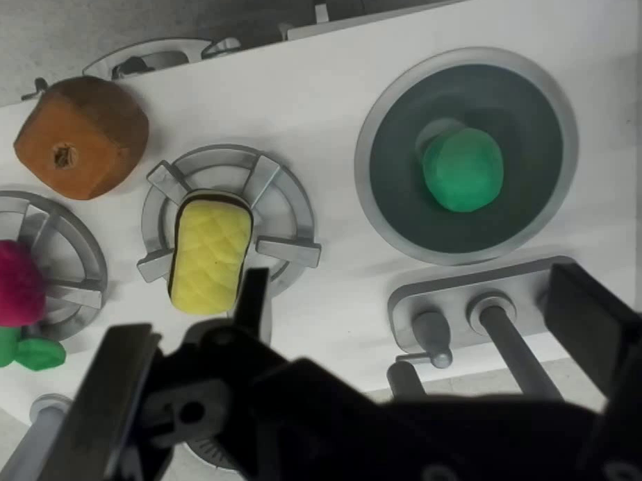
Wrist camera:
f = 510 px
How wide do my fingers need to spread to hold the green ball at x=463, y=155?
5.7 centimeters.
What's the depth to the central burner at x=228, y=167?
37.1 centimeters.
